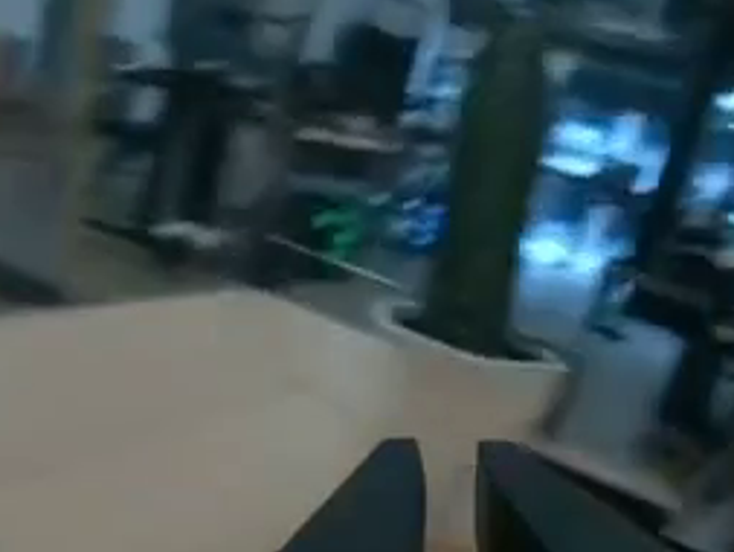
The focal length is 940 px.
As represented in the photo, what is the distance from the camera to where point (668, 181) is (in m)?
1.324

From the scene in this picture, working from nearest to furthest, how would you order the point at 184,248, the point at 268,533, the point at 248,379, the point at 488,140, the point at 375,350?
1. the point at 268,533
2. the point at 248,379
3. the point at 375,350
4. the point at 488,140
5. the point at 184,248

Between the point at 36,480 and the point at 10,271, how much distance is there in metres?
3.806

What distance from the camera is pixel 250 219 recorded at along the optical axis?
501.1cm

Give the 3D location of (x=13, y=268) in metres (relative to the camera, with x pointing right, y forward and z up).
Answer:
(-1.463, 3.881, 0.027)

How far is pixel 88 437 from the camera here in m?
0.307

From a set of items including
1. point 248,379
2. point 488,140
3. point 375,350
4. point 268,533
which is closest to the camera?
point 268,533

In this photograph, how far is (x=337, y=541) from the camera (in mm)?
78

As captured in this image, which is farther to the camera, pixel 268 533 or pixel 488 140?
pixel 488 140

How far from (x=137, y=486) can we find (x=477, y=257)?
0.382m

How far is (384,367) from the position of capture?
1.619ft

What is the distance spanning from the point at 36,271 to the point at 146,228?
1087mm

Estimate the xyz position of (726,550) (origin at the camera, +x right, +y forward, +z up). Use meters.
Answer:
(0.278, 0.716, -0.212)

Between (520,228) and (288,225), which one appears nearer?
(520,228)

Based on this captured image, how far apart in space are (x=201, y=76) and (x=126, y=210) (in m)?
0.822

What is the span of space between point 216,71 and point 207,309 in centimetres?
475.8

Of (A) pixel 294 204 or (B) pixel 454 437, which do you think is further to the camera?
(A) pixel 294 204

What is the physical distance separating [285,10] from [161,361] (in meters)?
4.927

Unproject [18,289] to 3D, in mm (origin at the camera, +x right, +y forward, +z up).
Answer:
(-1354, 3647, -54)

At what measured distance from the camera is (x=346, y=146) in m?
5.095

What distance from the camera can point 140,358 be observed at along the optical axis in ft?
1.305

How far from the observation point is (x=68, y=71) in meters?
5.154

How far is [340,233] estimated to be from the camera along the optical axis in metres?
5.101
